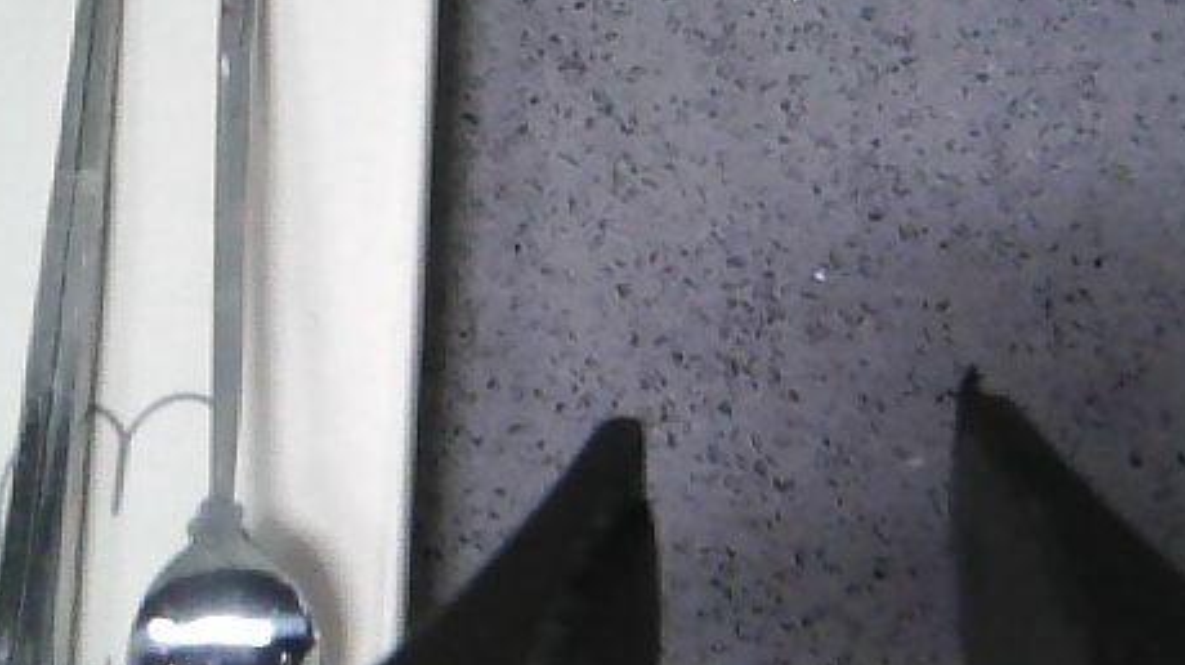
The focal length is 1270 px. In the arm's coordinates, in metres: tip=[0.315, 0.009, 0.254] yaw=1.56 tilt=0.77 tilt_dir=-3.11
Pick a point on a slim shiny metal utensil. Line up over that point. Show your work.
Slim shiny metal utensil: pixel (34, 607)
Where the gripper would land: (842, 606)
Offset right in the image: about -0.157 m
Offset up in the image: about 0.002 m
Image right, in the arm's axes = (cos(yaw), sin(yaw)) = (cos(1.56), sin(1.56)) = (0.011, 1.000)
Image up, in the arm's axes = (-sin(yaw), cos(yaw)) = (-1.000, 0.011)
Move = offset right * image right + offset up * image up = -0.157 * (0.011, 1.000) + 0.002 * (-1.000, 0.011) = (-0.004, -0.157) m
Goal = tip + move = (0.315, 0.009) + (-0.004, -0.157) = (0.311, -0.148) m
Distance to move = sqrt((-0.004)^2 + (-0.157)^2) = 0.157 m
Already lined up (within 0.02 m)? 0.157 >= 0.02, so no
